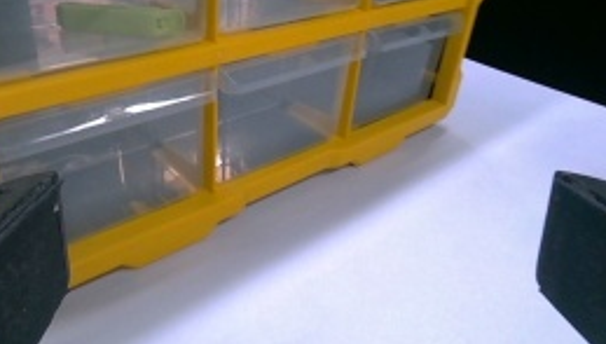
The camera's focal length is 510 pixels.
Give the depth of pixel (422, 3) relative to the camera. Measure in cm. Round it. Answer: 37 centimeters
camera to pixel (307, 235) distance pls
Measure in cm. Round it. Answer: 32 centimeters
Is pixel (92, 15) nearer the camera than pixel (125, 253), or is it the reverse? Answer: pixel (92, 15)
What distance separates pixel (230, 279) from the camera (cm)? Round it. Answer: 28 centimeters
